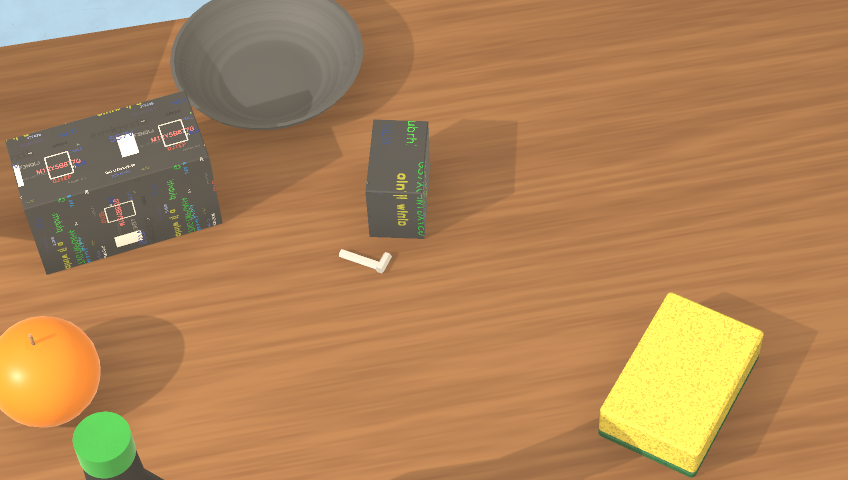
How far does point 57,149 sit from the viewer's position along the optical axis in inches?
48.64

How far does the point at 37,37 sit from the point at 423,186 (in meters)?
1.479

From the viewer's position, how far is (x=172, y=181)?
1.235 metres

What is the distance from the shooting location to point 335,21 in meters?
1.372

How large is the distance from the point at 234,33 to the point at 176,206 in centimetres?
18.9

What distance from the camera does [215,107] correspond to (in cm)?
134.1

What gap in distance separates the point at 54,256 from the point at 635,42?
47.0cm

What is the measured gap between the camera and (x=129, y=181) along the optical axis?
1.220 metres

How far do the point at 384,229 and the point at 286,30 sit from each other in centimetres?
21.0

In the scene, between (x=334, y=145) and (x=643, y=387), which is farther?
(x=334, y=145)

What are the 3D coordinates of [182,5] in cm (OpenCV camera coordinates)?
(-35.3, -34.3, 262.0)

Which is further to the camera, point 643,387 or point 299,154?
point 299,154

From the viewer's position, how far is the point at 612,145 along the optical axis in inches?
52.08

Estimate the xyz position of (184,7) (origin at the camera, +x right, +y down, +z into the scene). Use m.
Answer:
(-0.350, -0.340, 2.617)

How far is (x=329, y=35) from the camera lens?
1376 mm

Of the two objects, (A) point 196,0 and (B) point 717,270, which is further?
(A) point 196,0

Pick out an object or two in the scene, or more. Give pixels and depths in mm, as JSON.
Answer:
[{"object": "bowl", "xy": [266, 60], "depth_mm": 1377}]

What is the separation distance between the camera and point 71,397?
1.157 meters
